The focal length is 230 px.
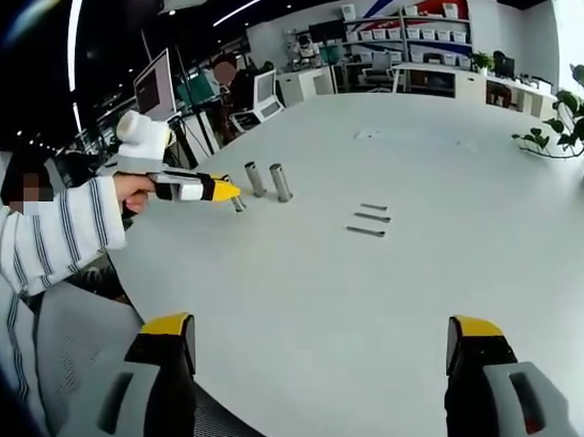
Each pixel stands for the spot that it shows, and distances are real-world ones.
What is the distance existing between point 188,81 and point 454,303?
213.9 cm

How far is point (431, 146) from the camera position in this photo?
0.41 m

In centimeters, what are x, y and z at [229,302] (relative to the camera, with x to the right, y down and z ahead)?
(-7.8, 10.1, 25.4)

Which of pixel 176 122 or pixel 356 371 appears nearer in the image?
pixel 356 371

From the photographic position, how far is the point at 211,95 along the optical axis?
163.8 cm

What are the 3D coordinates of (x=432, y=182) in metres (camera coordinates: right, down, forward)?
(0.233, -0.061, 0.321)

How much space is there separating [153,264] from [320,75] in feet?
13.39

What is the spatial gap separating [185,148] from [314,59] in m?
4.03

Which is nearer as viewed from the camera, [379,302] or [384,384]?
[384,384]

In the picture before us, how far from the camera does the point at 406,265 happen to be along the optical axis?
0.746 ft

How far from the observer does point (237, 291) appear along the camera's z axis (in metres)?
0.27

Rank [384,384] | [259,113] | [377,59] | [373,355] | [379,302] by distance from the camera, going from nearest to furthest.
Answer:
[384,384] < [373,355] < [379,302] < [259,113] < [377,59]

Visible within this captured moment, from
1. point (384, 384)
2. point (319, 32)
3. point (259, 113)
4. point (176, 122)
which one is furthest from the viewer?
point (319, 32)

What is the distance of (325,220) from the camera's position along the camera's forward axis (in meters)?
0.32

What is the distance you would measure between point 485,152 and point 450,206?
0.25 meters

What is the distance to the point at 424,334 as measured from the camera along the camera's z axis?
16.4cm

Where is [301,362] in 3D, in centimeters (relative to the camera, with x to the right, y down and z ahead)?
(0.6, 13.5, 18.0)

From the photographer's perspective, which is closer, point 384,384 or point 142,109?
point 384,384

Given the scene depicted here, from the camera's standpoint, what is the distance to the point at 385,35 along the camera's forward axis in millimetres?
3447

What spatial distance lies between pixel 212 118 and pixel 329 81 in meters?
2.36

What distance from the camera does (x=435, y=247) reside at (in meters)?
0.23

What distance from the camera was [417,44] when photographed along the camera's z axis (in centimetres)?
313.6

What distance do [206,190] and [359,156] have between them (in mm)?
313
